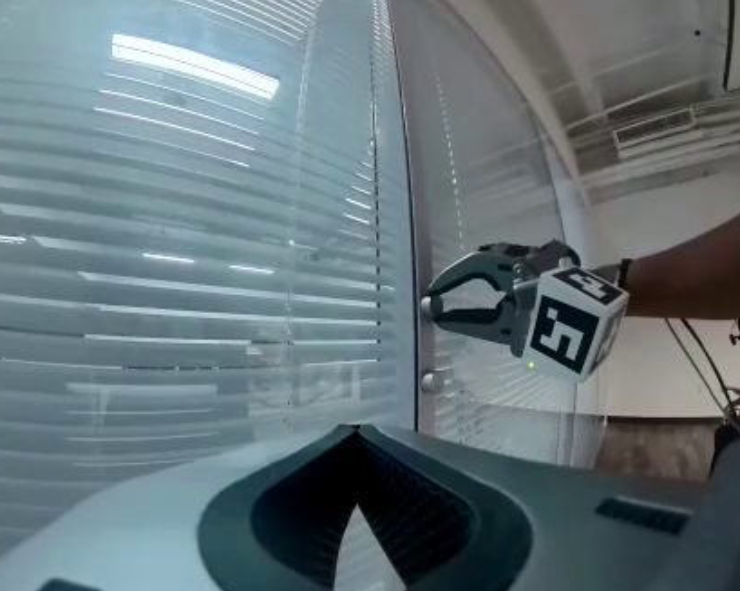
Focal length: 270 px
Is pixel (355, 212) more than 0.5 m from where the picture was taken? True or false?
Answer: false
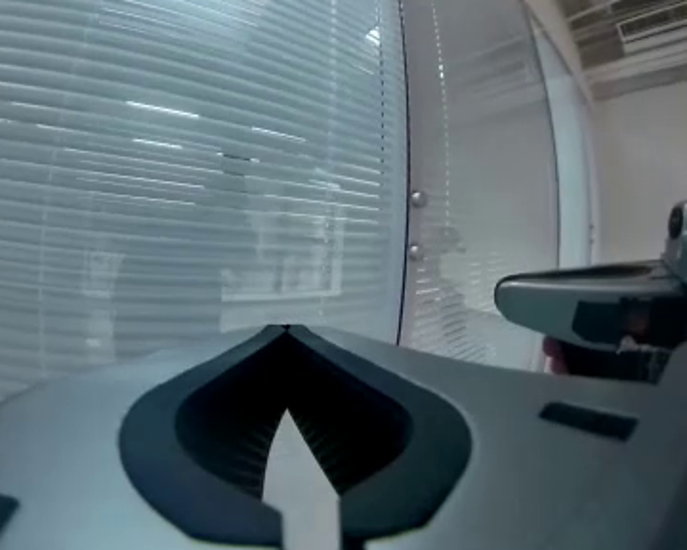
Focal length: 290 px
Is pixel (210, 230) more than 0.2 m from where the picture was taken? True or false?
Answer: true
